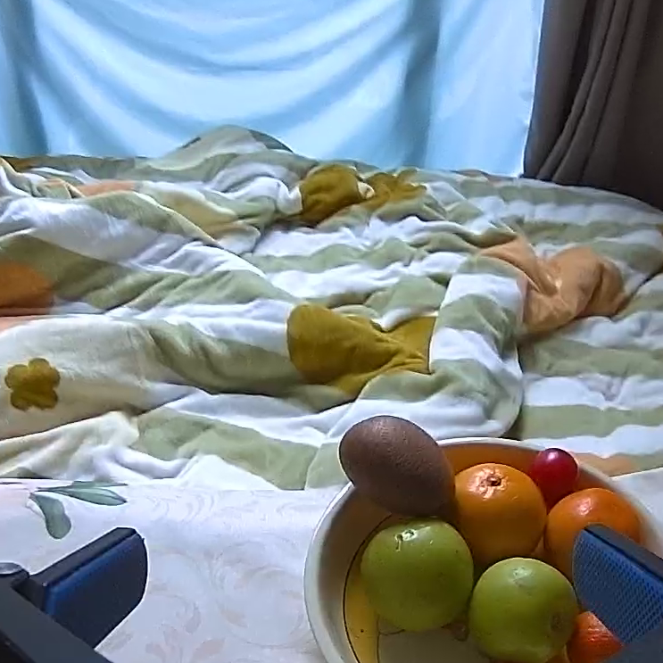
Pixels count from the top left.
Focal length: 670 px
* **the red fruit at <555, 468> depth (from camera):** 0.359 meters
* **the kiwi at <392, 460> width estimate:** 0.044 meters
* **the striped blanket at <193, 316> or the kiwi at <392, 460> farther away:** The striped blanket
